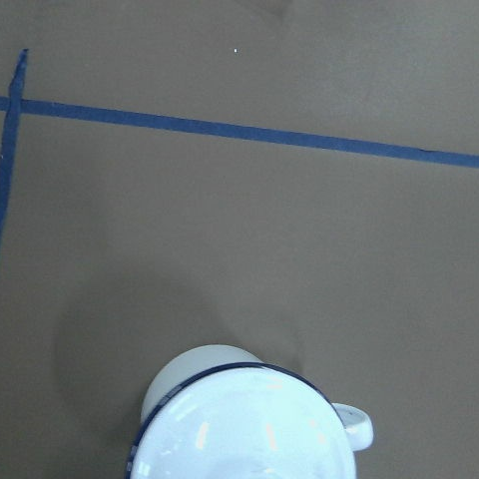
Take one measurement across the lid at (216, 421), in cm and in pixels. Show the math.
Actual span ≈ 9.2 cm
Opposite edges: (147, 421), (340, 421)
Apparent span = 340 − 147 = 193 px
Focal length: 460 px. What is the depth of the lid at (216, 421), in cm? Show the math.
Depth = focal length × actual span ÷ apparent span = 460 × 9.2 ÷ 193 = 21.9 cm
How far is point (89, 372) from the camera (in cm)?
30.9
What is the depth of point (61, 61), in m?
0.319
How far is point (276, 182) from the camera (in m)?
0.332
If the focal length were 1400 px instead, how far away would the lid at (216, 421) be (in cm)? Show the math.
Depth = focal length × actual span ÷ apparent span = 1400 × 9.2 ÷ 193 = 66.7 cm
